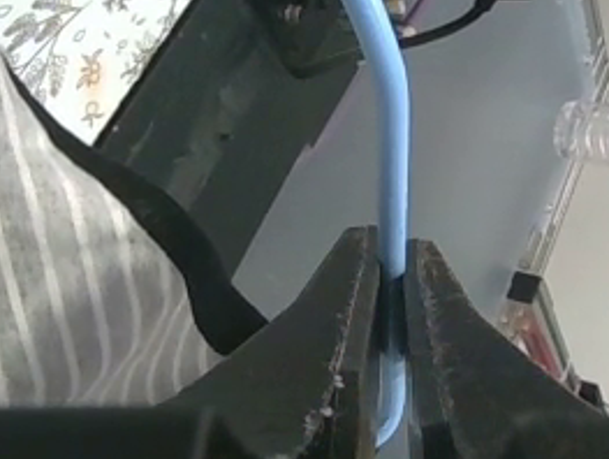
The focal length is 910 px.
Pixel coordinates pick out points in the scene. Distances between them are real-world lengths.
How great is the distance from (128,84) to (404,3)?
0.24m

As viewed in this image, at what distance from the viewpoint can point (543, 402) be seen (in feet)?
0.27

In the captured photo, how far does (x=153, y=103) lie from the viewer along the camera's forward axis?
409mm

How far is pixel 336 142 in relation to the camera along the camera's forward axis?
54.7cm

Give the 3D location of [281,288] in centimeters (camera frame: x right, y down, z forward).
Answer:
(-1.2, 3.3, 52.8)

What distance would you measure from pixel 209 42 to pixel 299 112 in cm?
8.8

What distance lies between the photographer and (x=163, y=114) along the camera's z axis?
416mm

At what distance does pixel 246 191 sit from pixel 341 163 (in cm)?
9.7

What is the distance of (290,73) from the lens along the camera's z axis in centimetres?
48.9

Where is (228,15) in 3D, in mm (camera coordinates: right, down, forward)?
(-37, -104, 439)

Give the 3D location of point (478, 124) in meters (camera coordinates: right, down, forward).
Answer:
(0.140, -0.085, 0.720)

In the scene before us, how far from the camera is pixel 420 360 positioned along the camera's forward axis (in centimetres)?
9.5

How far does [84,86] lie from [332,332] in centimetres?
29.6

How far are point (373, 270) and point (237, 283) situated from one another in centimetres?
36.8

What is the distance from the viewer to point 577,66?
0.92m

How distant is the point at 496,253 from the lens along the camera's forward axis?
2.659 ft

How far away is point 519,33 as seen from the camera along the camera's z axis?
76.4 cm

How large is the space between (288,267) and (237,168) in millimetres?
83
